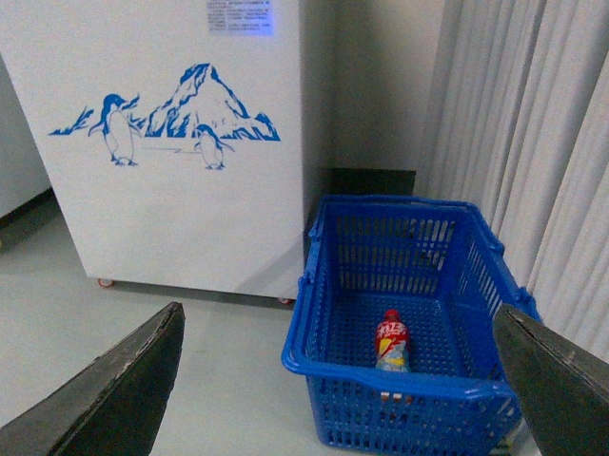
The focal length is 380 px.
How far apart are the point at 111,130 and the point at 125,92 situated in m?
0.077

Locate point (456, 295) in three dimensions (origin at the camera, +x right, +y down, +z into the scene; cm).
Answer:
(29.9, 12.5, 74.5)

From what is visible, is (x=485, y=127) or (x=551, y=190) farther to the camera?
(x=485, y=127)

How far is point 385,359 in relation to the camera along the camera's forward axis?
66.4 centimetres

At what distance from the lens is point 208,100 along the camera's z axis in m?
0.593

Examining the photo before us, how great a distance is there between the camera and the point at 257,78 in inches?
22.44

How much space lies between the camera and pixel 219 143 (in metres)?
0.632

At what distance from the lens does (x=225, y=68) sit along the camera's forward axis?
1.846 feet

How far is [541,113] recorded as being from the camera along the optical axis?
1.640ft

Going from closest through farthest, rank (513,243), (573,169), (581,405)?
1. (581,405)
2. (573,169)
3. (513,243)

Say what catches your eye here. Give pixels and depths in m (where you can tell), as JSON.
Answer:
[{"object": "blue basket", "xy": [400, 385]}, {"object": "fridge", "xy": [171, 142], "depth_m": 0.642}, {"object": "drink", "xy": [391, 345], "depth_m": 0.681}]

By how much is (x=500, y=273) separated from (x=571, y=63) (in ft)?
0.868

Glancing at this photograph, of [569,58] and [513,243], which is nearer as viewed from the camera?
[569,58]

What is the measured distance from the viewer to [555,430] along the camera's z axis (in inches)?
3.12

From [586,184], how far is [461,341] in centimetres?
39.1

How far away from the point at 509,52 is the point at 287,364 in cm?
56.5

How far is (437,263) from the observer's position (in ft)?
2.596

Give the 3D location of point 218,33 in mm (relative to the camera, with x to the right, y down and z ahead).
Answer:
(-126, -289, 547)
